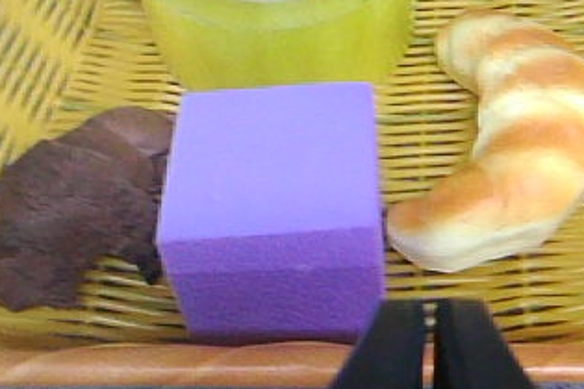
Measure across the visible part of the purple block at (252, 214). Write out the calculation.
Real span ≈ 6.0 cm
Edge pixels: (161, 217), (381, 210)
Span in pixels = √((381 − 161)² + (217 − 210)²) = 220 px
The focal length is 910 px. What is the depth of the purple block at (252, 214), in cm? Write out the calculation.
Depth = focal length × real span / span in pixels = 910 × 6.0 / 220 = 24.8 cm
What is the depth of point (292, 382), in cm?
21.4
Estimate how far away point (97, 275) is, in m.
0.299
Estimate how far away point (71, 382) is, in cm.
21.4
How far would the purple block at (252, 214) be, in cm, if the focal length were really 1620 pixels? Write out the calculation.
Depth = focal length × real span / span in pixels = 1620 × 6.0 / 220 = 44.2 cm
